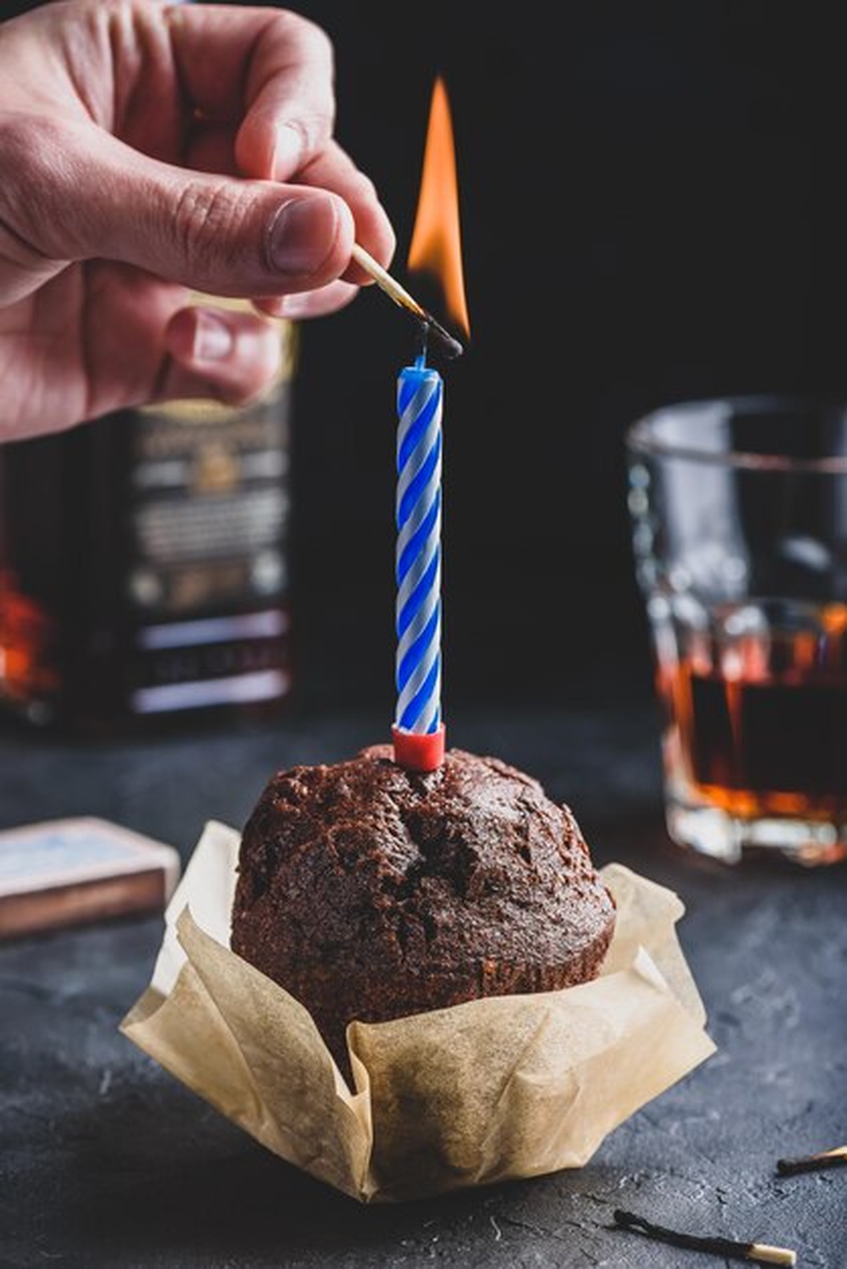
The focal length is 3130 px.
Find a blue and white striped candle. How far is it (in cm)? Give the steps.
Pixel: (420, 568)
Edge pixels: (420, 357), (420, 767)
Span in pixels = 767 - 357 = 410 px
Real span: about 6.7 cm
Distance = focal length * real span / span in pixels = 3130 * 6.7 / 410 = 51.1 cm
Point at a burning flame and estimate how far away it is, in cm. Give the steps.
Pixel: (440, 211)
Edge pixels: (436, 80), (465, 333)
Span in pixels = sqrt((465 - 436)^2 + (333 - 80)^2) = 255 px
Real span: about 4.3 cm
Distance = focal length * real span / span in pixels = 3130 * 4.3 / 255 = 52.8 cm
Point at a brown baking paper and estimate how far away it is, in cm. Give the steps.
Pixel: (422, 1063)
Edge pixels: (122, 1030), (698, 1063)
Span in pixels = sqrt((698 - 122)^2 + (1063 - 1030)^2) = 577 px
Real span: about 9.2 cm
Distance = focal length * real span / span in pixels = 3130 * 9.2 / 577 = 49.9 cm
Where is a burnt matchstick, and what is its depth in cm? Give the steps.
Pixel: (706, 1243)
Edge pixels: (614, 1221), (795, 1261)
Span in pixels = sqrt((795 - 614)^2 + (1261 - 1221)^2) = 185 px
Real span: about 2.9 cm
Distance = focal length * real span / span in pixels = 3130 * 2.9 / 185 = 49.1 cm
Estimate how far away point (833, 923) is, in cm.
63.9
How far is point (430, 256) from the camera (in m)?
0.522
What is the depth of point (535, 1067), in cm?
49.4
